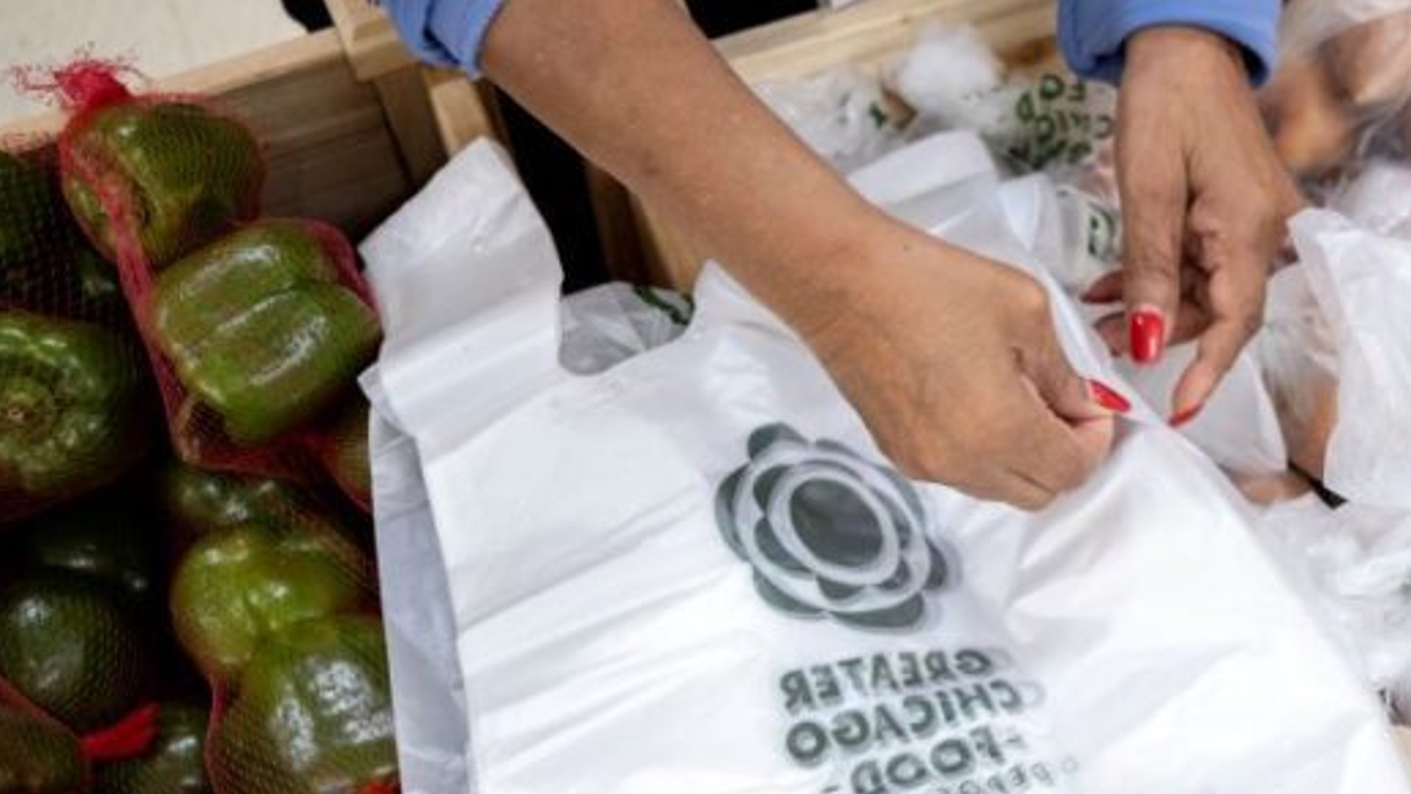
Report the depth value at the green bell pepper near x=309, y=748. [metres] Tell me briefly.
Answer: 0.955 m, roughly.
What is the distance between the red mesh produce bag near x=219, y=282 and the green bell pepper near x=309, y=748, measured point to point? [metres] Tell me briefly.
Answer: About 0.192 m.
